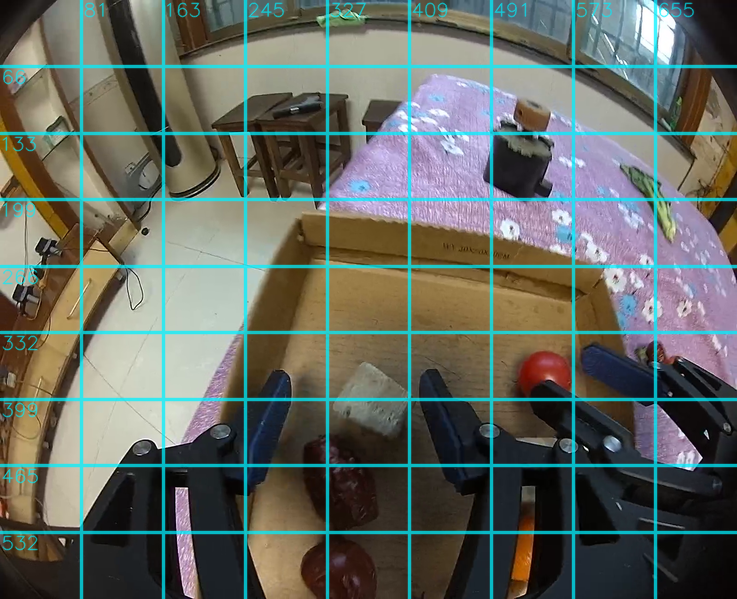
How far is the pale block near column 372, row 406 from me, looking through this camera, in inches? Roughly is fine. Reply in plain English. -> 4 inches from the camera.
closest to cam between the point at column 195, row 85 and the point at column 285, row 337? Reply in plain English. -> The point at column 285, row 337, I think.
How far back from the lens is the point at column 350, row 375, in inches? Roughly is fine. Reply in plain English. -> It's 6 inches away.
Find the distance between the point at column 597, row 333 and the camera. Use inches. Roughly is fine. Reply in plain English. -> Roughly 5 inches.
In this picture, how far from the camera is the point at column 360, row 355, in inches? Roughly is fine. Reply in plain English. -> 6 inches.
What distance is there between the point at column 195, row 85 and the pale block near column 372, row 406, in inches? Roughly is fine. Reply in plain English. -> I'd say 78 inches.
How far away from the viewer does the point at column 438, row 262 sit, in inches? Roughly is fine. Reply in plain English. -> Around 6 inches.
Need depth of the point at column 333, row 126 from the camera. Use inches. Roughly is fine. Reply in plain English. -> Depth: 48 inches.
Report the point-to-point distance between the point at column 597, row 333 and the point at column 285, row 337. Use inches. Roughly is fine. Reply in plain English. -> About 8 inches apart.
